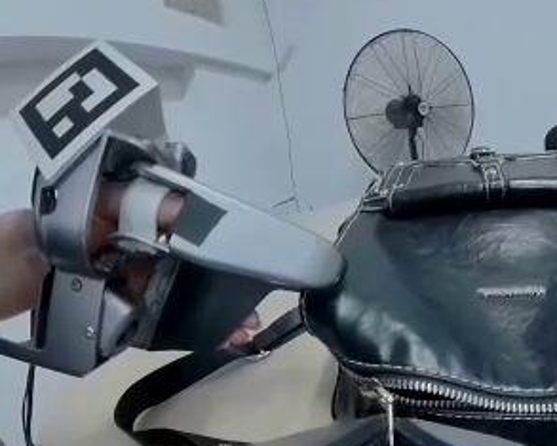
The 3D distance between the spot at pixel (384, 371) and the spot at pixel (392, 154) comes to 1.54 m.
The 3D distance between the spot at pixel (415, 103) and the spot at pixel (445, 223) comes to 1.36 m.
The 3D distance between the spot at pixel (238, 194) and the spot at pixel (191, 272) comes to 1.46 m.
